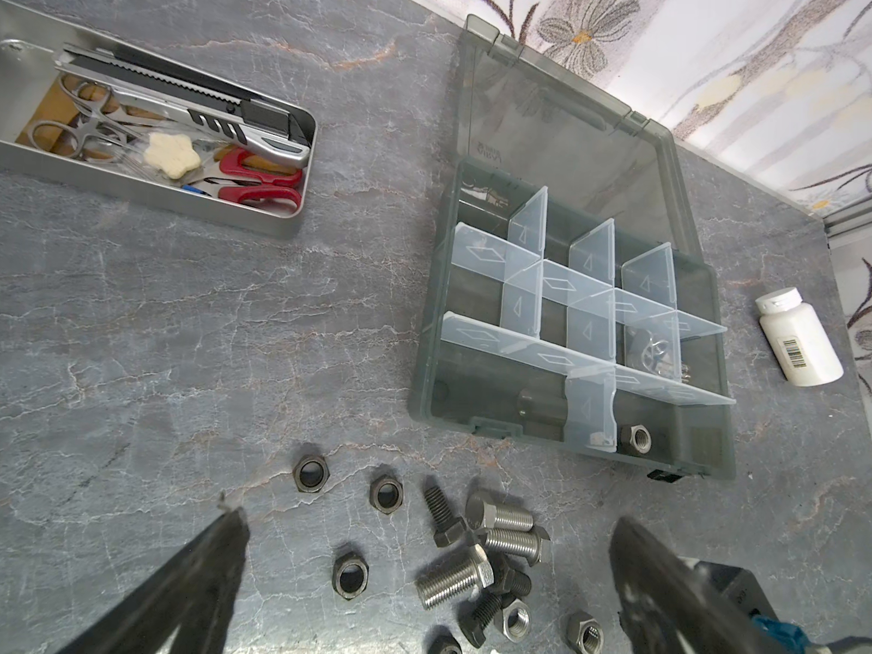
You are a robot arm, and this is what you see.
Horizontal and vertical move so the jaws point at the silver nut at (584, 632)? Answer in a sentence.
Depth aside, aligning with the silver nut at (584, 632) needs a move of 12.5 cm right and 24.2 cm down.
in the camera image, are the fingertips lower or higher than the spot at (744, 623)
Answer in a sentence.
The fingertips are higher in the camera image.
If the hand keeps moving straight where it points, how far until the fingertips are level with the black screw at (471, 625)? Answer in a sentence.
Projected onto the approach axis, the distance from the fingertips to the black screw at (471, 625) comes to 6.9 cm.
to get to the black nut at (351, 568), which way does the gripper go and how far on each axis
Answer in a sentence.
Relative to the jaws and in their own frame, the black nut at (351, 568) is 4.6 cm left, 14.8 cm down and 7.9 cm forward.
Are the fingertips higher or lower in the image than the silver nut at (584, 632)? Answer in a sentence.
The fingertips are higher in the image.
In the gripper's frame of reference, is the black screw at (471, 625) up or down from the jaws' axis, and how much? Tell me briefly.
The gripper should go 18.8 cm down.
